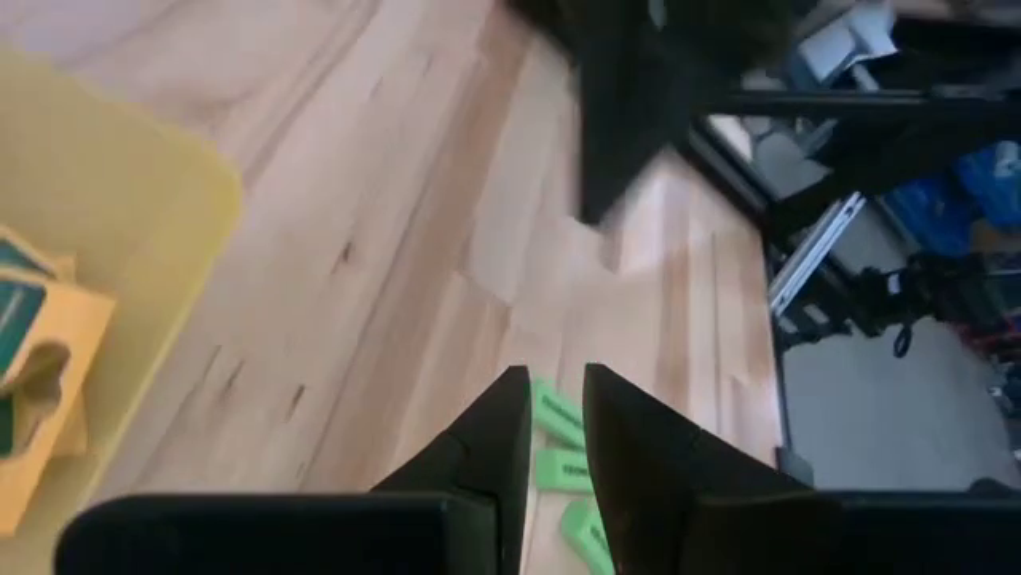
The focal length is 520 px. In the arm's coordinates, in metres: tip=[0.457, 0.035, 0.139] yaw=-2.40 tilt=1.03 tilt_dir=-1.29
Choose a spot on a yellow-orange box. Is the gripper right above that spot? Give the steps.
Yellow-orange box: at (34, 376)
Spot straight below the gripper: (321, 484)
Gap right in the image ≈ -0.098 m
Gap up in the image ≈ 0.014 m
Image right, in the arm's axes = (cos(yaw), sin(yaw)) = (cos(-2.40), sin(-2.40)) = (-0.737, -0.675)
Image up, in the arm's axes = (-sin(yaw), cos(yaw)) = (0.675, -0.737)
Move = gap right · image right + gap up · image up = -0.098 · (-0.737, -0.675) + 0.014 · (0.675, -0.737) = (0.082, 0.056) m
New position = tip + move = (0.457, 0.035) + (0.082, 0.056) = (0.539, 0.091) m
Distance to move = √(0.082² + 0.056²) = 0.099 m
Lined up (within 0.02 m)? 0.099 ≥ 0.02, so no
